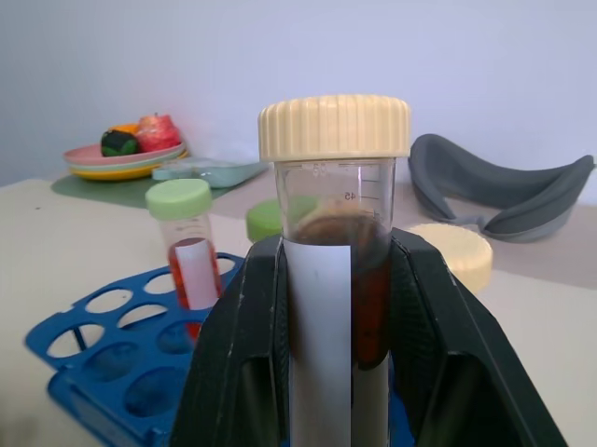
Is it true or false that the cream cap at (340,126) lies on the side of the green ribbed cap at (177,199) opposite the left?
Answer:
True.
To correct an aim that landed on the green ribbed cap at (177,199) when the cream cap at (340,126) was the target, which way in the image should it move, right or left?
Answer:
Right.
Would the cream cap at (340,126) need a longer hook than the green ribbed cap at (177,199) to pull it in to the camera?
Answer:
No.
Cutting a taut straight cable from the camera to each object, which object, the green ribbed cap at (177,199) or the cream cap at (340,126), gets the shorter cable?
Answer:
The cream cap.
